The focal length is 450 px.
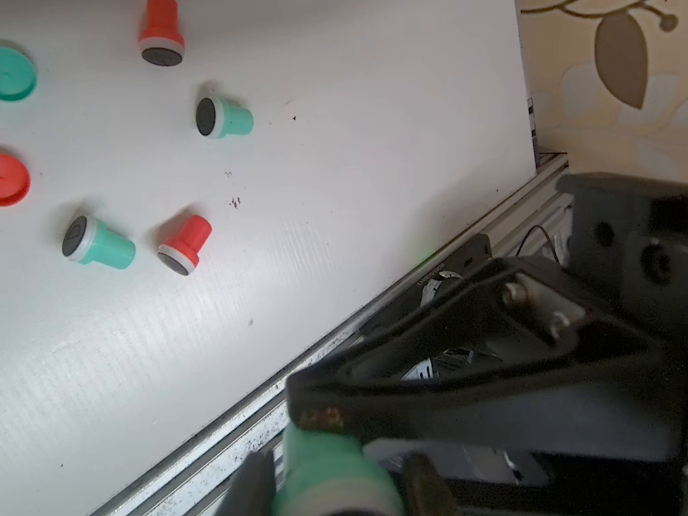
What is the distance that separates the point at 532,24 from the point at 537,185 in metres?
0.203

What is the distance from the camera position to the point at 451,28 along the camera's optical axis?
43.8cm

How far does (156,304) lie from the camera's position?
0.986 feet

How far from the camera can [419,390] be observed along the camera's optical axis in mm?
107

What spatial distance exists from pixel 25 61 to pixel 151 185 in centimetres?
9.0

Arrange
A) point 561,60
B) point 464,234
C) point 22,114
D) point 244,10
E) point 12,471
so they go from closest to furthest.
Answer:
point 22,114
point 12,471
point 244,10
point 464,234
point 561,60

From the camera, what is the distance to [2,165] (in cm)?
23.5

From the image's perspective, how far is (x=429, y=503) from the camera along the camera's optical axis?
0.081 metres

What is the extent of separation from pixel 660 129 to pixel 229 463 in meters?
0.583

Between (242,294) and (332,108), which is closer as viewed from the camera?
(242,294)

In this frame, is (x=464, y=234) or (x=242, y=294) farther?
(x=464, y=234)

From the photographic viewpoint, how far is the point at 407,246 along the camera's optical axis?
0.445 m

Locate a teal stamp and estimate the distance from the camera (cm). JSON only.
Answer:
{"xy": [328, 488], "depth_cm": 7.8}

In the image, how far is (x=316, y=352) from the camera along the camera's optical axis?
0.392 meters

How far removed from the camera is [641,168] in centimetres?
56.8

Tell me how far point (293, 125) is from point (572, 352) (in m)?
0.279

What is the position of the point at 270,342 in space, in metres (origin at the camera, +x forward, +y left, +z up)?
(0.363, 0.059, -0.062)

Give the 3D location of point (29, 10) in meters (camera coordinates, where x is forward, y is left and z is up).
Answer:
(0.231, 0.171, 0.126)
